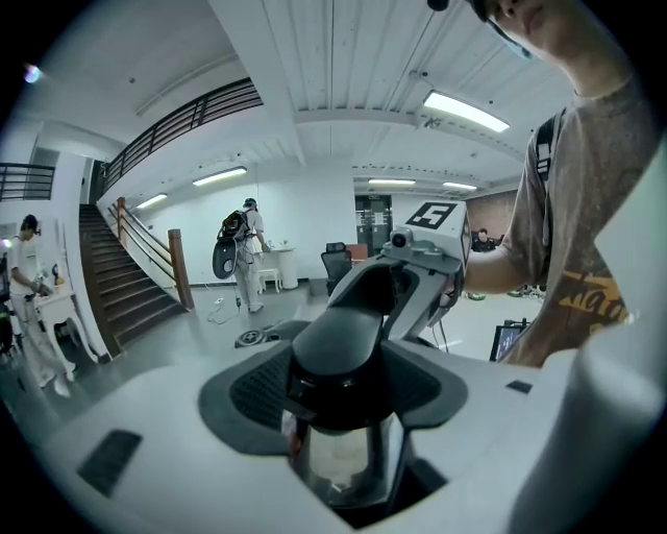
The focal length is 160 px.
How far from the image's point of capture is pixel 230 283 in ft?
10.476

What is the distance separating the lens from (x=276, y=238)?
3.059 m

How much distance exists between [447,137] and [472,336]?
3133 mm

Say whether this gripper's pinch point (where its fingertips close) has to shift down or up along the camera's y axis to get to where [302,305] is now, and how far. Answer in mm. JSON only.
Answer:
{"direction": "down", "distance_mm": 551}

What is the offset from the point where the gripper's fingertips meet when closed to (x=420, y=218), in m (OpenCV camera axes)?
(0.102, -0.113, 0.071)

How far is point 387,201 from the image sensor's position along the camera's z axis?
482.2cm

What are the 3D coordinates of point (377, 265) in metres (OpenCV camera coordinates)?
(0.053, 0.000, 0.185)

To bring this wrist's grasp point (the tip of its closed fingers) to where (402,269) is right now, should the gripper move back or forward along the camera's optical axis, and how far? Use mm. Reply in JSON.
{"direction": "forward", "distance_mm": 57}

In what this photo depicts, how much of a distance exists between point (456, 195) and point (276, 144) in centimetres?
589.2

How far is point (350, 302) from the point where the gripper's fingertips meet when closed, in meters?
0.064

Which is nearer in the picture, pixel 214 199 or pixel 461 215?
pixel 461 215

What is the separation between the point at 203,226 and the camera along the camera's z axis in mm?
2901

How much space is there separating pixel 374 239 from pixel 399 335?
17.001 feet

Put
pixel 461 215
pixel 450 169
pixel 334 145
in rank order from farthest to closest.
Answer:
pixel 450 169 → pixel 334 145 → pixel 461 215

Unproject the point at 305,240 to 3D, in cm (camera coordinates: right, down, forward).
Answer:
(-57.2, -50.7, 309.9)

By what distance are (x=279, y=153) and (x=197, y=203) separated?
223.7cm

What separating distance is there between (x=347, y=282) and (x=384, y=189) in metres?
5.104

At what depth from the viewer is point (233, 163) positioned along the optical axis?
2.454 meters

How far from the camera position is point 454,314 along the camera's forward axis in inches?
77.40

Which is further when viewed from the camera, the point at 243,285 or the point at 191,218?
the point at 191,218

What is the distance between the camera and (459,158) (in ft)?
8.215

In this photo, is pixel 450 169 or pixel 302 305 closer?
pixel 302 305

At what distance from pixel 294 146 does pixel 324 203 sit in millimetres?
1208

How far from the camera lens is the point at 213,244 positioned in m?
2.997

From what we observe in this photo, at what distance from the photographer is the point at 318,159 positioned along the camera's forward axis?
281.8 centimetres

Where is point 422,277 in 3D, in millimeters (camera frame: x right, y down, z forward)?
(86, 12, 140)

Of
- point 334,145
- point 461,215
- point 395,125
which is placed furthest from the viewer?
point 334,145
